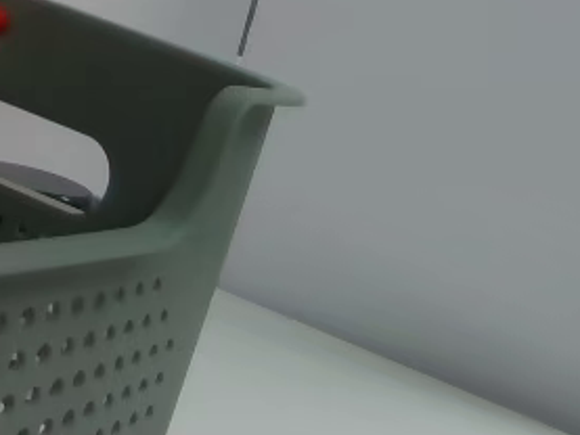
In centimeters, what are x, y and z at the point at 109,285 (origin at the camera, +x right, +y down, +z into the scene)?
(-4.2, 1.6, 29.8)

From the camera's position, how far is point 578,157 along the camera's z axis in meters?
0.85

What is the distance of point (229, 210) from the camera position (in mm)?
347

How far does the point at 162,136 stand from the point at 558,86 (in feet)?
1.63

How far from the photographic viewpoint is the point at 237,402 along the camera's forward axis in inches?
27.30

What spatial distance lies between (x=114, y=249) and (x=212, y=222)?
0.183 ft

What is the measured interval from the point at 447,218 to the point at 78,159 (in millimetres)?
259

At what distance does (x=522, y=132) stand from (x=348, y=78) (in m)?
0.13

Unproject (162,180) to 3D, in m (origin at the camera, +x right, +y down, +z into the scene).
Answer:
(-0.041, -0.012, 0.413)

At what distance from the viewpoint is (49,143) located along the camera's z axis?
2.493 feet

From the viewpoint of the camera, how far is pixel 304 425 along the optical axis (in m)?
0.69

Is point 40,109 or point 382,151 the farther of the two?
point 382,151

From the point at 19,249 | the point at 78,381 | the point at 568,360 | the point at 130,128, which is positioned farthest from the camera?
the point at 568,360

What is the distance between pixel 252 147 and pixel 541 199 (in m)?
0.55

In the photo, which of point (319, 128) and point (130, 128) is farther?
point (319, 128)

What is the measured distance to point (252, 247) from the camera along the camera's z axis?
0.93 metres

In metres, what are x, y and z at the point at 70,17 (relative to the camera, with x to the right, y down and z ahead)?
(-0.071, -0.065, 0.425)

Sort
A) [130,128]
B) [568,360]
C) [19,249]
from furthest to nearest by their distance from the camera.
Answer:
[568,360]
[130,128]
[19,249]

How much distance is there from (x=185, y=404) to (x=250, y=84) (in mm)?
312

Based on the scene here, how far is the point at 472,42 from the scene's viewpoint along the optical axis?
0.87 meters

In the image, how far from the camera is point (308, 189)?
0.92 metres

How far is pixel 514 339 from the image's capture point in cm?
88.1
